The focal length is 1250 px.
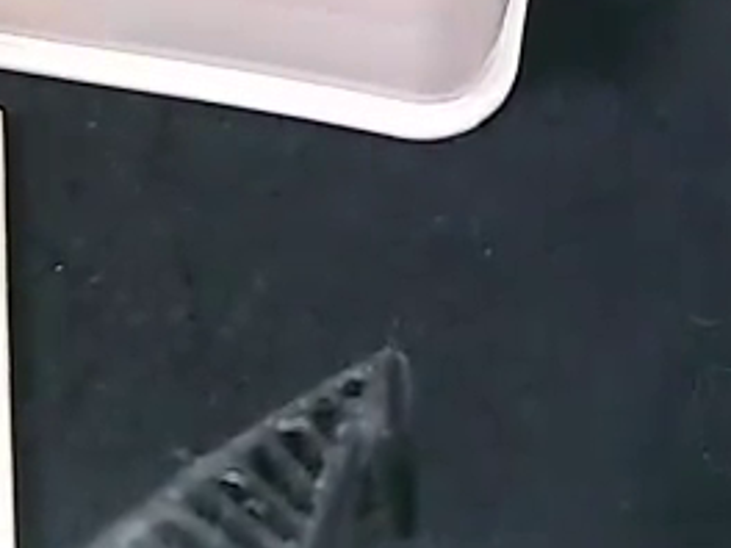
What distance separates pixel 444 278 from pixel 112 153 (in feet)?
0.201

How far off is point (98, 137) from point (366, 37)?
5.2 centimetres

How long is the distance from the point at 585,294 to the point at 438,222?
28 mm

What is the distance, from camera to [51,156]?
0.221 m

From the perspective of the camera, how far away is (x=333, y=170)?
21.9 cm

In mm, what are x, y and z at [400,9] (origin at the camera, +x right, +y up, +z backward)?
(5, 41, -191)

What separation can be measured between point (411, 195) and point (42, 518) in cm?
7.8

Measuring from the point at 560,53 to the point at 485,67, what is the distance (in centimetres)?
1.5

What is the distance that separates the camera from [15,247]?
0.216 metres

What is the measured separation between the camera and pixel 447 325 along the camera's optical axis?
0.210 m

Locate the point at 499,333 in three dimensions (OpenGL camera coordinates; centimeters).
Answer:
(2.2, -1.0, -21.0)

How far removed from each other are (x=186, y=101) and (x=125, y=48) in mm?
14

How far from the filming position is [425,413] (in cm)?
20.6

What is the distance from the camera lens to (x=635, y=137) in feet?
0.722

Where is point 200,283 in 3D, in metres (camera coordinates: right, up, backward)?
(-0.027, -0.001, -0.214)

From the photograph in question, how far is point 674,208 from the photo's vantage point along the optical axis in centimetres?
21.6

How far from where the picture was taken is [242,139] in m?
0.221

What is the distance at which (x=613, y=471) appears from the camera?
202 millimetres
